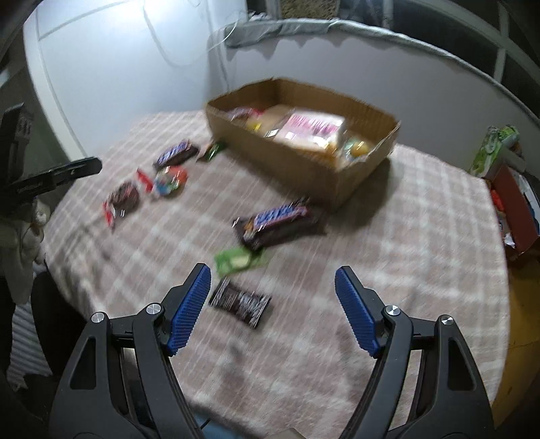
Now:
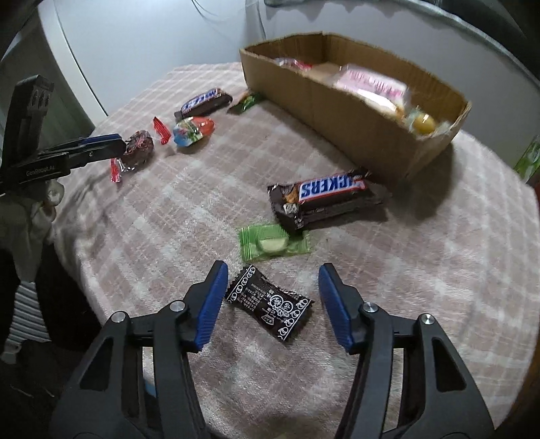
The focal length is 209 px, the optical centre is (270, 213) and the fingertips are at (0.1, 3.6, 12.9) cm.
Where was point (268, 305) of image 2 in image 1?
[240, 304]
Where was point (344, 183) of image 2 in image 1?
[287, 212]
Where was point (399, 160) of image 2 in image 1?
[329, 188]
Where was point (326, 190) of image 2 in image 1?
[273, 219]
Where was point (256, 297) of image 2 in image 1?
[231, 299]
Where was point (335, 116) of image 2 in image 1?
[278, 161]
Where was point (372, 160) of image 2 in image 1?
[311, 190]
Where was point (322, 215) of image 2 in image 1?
[274, 237]
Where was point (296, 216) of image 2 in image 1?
[252, 241]
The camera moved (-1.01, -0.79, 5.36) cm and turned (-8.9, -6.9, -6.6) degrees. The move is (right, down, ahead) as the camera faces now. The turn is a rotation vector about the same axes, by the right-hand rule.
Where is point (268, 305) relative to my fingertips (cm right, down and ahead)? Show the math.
In image 1: (240, 304)
Lens distortion: small
Without the rotation = (240, 304) rotated by (8.9, 6.9, 6.6) degrees = (258, 264)
Shift in y = 264 - 305 = -41 px
Pixels from centre = 264 - 213 = 51 px
Depth = (focal length × move down - pixels from centre × move ahead) / shift = (209 × (-0.79) - 51 × 5.36) / (-41) = (-165.11 - 273.36) / (-41) = -438.47 / (-41) = 10.7 cm
Right of the camera ≈ -0.1 cm
Down from the camera ≈ 5.1 cm
From the fingertips = (right, down, depth) - fingertips = (-0.1, 5.1, 10.7) - (0.1, 3.6, 12.9) = (-0.2, 1.5, -2.2) cm
Would closing now pinch that exact spot? maybe
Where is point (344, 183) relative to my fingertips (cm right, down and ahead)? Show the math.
In image 1: (287, 212)
Lens distortion: too large to triangulate
Estimated depth ≈ 13.7 cm
Right of the camera ≈ 5.1 cm
Down from the camera ≈ -2.1 cm
From the fingertips = (right, down, depth) - fingertips = (5.1, -2.1, 13.7) - (0.1, 3.6, 12.9) = (5.0, -5.7, 0.8) cm
Would closing now pinch that exact spot? no
